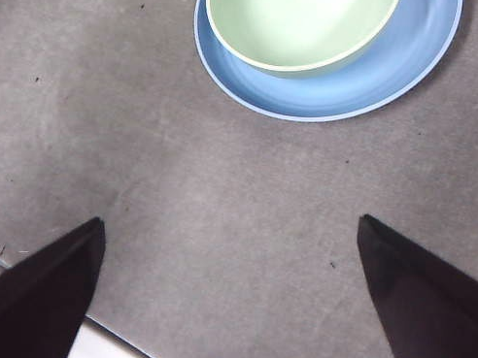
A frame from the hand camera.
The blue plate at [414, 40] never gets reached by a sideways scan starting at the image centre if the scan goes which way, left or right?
Left
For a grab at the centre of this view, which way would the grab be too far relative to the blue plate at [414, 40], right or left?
Left
